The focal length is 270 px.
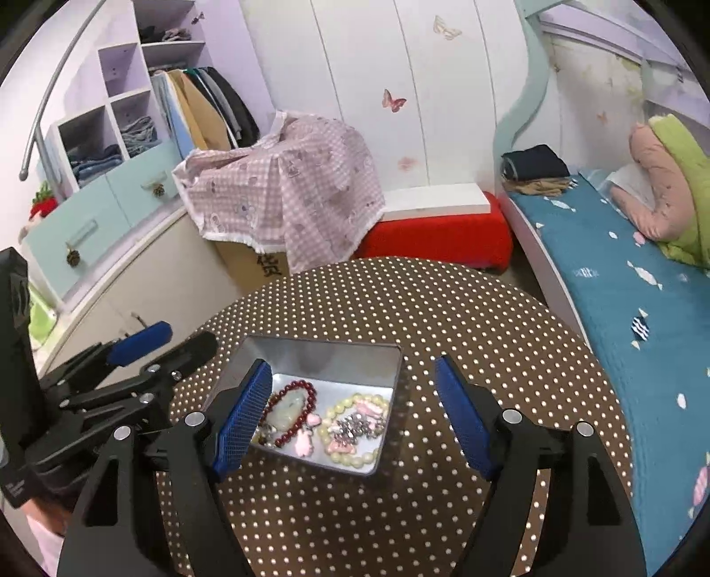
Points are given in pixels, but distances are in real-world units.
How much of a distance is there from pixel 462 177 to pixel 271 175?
42.62 inches

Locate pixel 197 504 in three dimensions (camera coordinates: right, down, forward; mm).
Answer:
(-35, 48, 42)

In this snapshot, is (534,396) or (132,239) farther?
(132,239)

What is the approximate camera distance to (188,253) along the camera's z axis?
0.908m

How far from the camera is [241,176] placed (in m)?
0.775

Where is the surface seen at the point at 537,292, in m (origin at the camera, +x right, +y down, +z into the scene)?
(0.871, -0.017, 1.067)

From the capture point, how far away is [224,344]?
0.344 metres

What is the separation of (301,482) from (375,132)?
1.496 metres

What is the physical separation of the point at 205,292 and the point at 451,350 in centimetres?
100.6

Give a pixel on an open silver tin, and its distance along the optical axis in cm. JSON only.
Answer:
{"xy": [320, 351], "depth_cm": 22.2}

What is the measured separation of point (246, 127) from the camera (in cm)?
115.3

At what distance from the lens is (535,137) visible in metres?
1.032

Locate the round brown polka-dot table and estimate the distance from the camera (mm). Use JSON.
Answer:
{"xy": [444, 311], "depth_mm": 295}

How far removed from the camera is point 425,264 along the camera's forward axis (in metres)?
0.363

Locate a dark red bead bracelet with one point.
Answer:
[304,414]

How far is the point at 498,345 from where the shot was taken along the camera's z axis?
24.1 centimetres

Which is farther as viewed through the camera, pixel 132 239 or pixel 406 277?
pixel 132 239

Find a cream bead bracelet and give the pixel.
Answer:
(351, 455)

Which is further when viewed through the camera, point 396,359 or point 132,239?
point 132,239

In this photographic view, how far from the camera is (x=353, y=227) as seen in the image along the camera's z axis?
3.811 feet

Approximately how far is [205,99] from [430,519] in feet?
4.877
